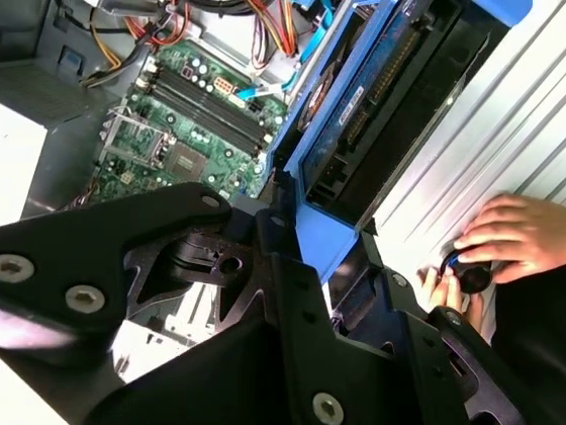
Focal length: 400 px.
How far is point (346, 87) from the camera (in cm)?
14.2
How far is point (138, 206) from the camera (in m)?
0.091
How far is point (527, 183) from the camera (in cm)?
50.3
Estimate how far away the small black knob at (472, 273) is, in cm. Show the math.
Physical size ≈ 6.5 cm
Opposite edges: (449, 254), (487, 286)
Size in pixels = √((487 − 449)² + (286 − 254)²) = 50 px
Distance = focal length × physical size / size in pixels = 400 × 6.5 / 50 = 52.0 cm
